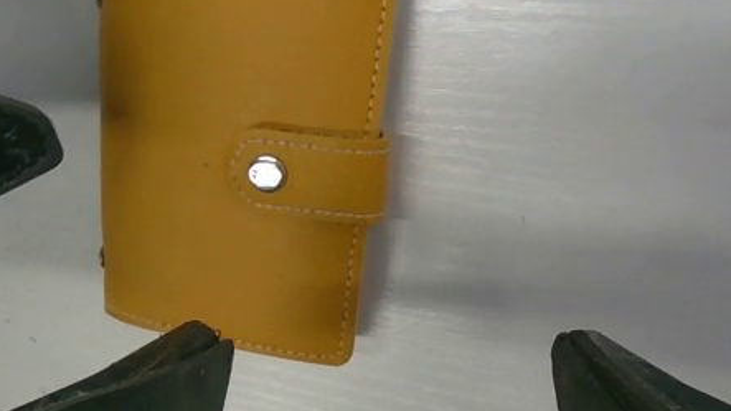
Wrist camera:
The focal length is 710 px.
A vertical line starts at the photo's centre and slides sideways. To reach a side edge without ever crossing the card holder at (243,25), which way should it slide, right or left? Right
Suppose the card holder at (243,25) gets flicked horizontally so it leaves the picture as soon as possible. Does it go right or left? Left
